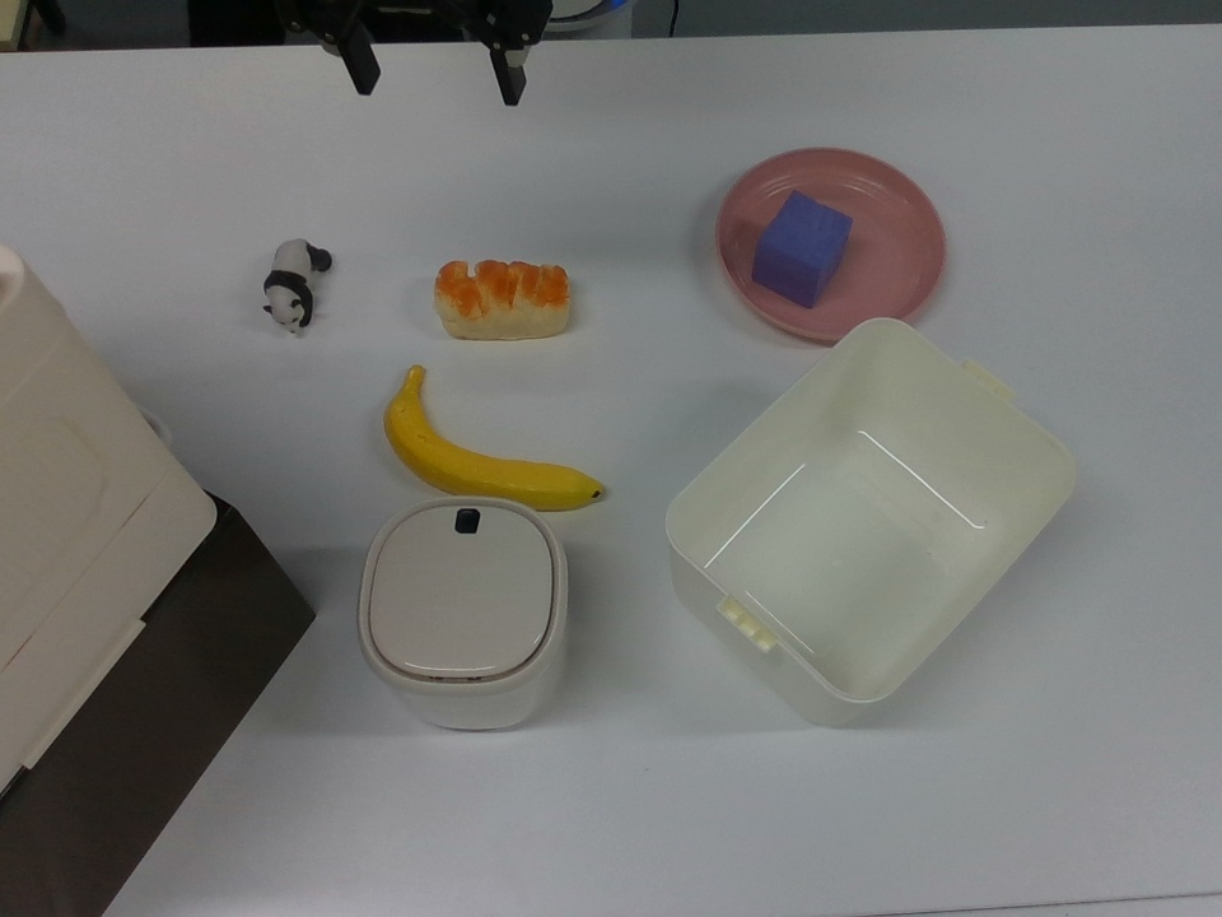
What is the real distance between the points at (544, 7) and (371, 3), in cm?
9.2
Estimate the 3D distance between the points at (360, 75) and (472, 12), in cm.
9.7
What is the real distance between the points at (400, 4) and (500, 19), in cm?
5.3
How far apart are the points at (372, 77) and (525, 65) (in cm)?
10.0
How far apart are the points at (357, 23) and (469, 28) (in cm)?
8.6
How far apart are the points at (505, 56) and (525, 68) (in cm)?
1.8
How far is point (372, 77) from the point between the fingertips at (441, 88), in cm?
4.3
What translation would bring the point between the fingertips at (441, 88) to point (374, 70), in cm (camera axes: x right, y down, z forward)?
-4.1, -1.4, 1.0
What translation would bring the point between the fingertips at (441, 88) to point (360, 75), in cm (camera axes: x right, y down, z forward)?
-4.5, -0.5, -0.6
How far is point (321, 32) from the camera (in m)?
0.627
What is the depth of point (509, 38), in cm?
60.4
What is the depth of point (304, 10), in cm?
62.2
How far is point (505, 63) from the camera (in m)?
0.620
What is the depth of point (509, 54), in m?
0.613
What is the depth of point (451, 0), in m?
0.583
